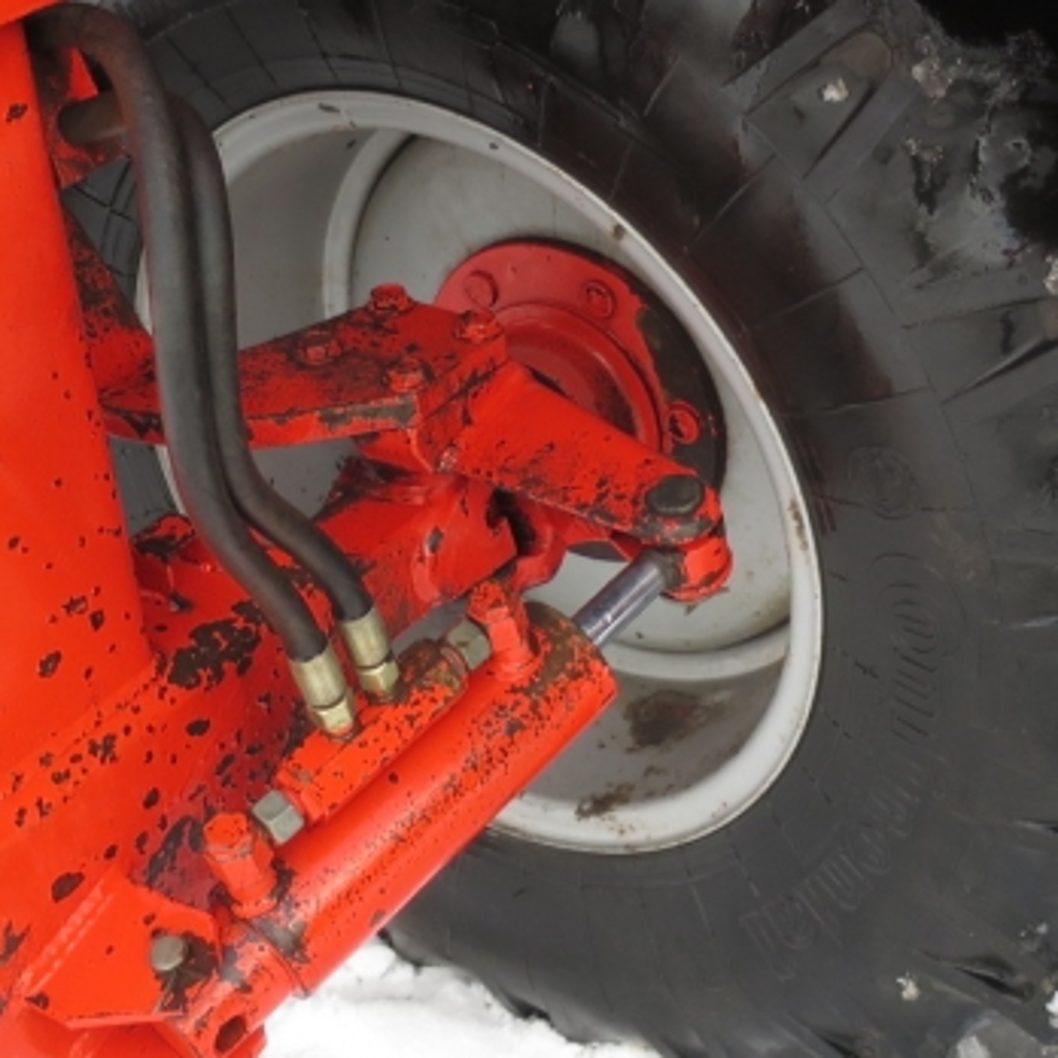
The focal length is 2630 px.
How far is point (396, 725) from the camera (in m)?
1.61
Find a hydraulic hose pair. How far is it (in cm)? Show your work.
Location: (214, 381)
Edge pixels: (86, 4), (342, 734)
Apparent size = √((342 − 86)² + (734 − 4)²) = 774 px
Physical size ≈ 42.1 cm
Depth = focal length × physical size ÷ apparent size = 2630 × 42.1 ÷ 774 = 143.1 cm
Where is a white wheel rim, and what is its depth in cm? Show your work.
Location: (676, 661)
Edge pixels: (323, 89), (761, 795)
Apparent size = √((761 − 323)² + (795 − 89)²) = 831 px
Physical size ≈ 62.7 cm
Depth = focal length × physical size ÷ apparent size = 2630 × 62.7 ÷ 831 = 198.4 cm
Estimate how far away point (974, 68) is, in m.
1.47
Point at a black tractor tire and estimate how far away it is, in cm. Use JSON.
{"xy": [895, 296], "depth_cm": 151.1}
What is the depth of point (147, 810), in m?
1.57
